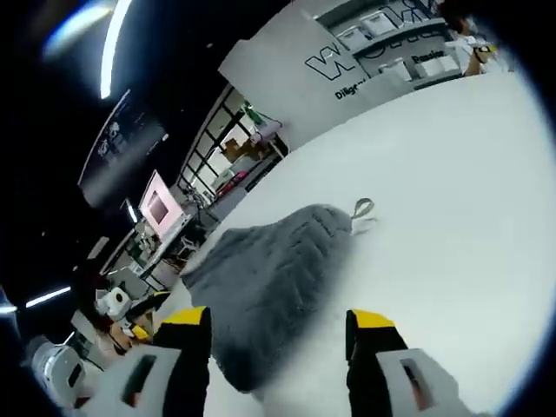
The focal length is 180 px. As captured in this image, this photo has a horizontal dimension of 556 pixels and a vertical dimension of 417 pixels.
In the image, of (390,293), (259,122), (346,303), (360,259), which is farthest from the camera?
(259,122)

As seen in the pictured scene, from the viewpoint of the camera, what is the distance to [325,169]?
0.443 m

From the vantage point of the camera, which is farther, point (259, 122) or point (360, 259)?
point (259, 122)

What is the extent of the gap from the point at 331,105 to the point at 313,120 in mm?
358

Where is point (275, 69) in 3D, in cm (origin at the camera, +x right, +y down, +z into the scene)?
(-4.6, -216.4, 191.2)

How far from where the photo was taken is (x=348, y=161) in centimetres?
38.2

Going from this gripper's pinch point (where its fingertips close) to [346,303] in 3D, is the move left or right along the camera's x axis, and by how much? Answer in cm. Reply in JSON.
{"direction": "right", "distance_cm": 4.6}

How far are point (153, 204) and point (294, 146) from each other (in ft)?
7.922

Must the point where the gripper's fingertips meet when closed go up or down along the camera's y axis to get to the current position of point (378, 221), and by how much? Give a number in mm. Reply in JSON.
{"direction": "up", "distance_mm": 57}

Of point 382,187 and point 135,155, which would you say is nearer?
point 382,187

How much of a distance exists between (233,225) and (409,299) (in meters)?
0.601

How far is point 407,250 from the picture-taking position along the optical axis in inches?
5.15

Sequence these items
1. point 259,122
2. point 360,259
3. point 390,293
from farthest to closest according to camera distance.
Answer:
point 259,122 > point 360,259 > point 390,293

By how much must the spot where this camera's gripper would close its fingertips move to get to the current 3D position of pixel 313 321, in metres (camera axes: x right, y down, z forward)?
(0.019, 0.034, 0.018)

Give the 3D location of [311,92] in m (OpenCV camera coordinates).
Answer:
(0.444, -1.785, 2.009)

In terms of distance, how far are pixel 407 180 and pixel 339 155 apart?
0.957 feet

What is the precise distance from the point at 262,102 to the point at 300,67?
2.657 feet

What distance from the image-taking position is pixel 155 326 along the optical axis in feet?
1.324

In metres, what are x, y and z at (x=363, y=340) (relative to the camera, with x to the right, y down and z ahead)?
(0.040, 0.056, 0.067)

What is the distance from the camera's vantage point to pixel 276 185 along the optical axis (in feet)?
2.197

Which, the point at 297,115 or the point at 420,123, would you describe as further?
the point at 297,115

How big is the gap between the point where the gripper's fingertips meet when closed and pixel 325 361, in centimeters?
6.0

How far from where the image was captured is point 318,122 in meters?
2.286

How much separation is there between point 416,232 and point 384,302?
0.244 ft

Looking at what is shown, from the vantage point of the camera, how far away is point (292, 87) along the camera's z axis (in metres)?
2.039

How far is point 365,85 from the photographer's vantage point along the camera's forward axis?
1628 millimetres

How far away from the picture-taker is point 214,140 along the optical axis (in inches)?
160.49
